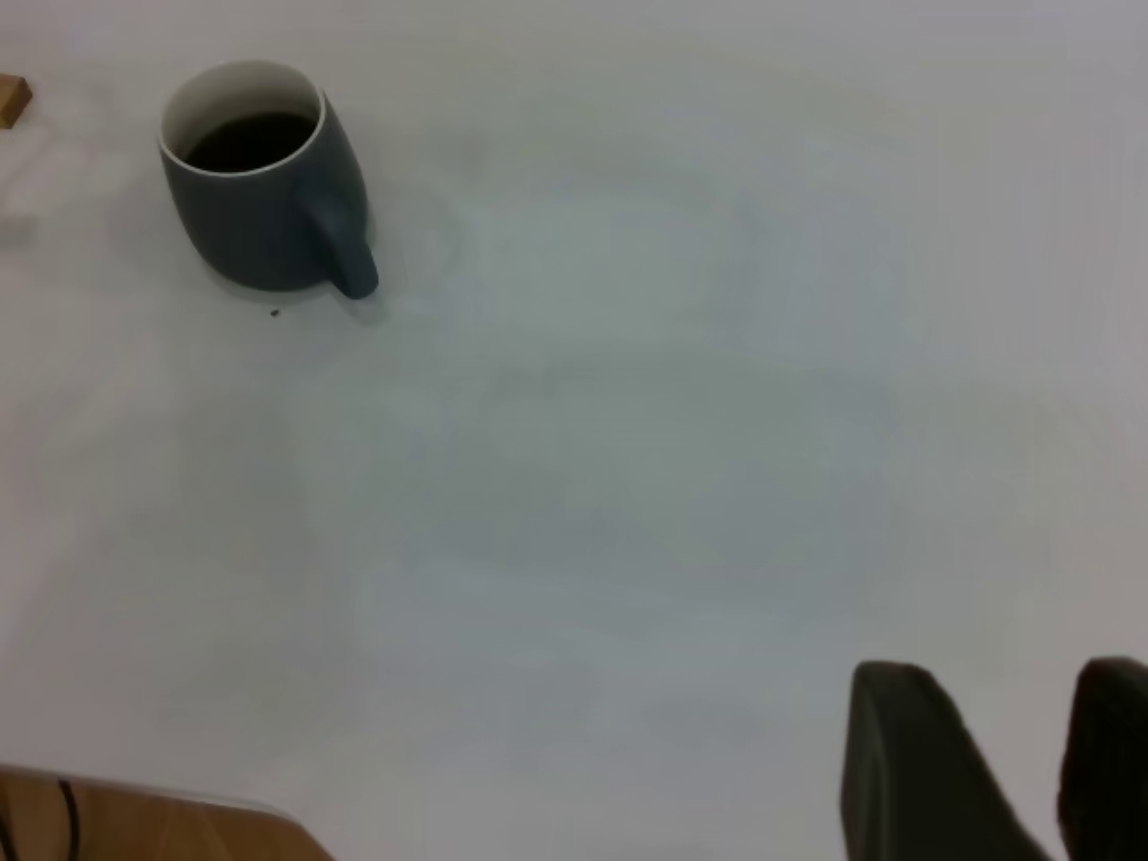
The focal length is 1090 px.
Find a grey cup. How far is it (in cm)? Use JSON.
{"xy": [269, 207], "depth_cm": 53.5}
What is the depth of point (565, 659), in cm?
48.6
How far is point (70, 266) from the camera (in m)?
0.589
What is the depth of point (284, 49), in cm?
67.5
